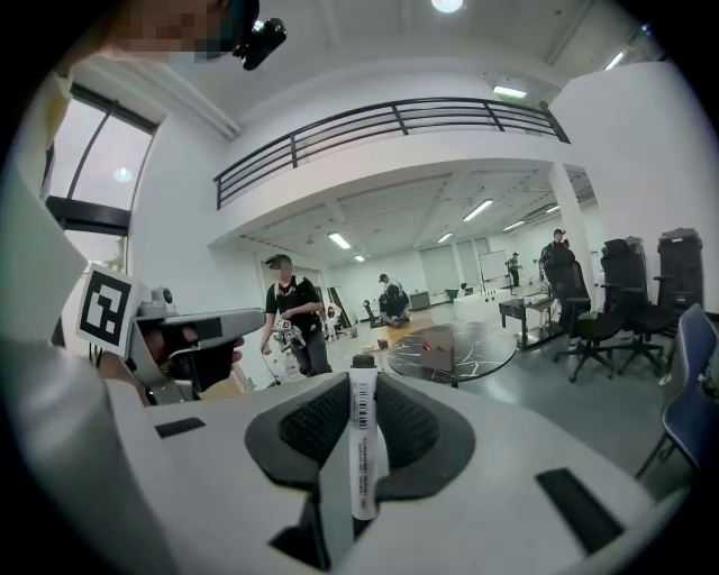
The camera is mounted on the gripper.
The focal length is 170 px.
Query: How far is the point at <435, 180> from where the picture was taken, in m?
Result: 2.369
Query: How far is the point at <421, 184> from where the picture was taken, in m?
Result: 2.478
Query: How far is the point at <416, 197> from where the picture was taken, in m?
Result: 2.887
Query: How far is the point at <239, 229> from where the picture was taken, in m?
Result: 2.176
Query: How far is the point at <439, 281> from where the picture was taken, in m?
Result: 5.645
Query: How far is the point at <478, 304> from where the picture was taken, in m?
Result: 4.136
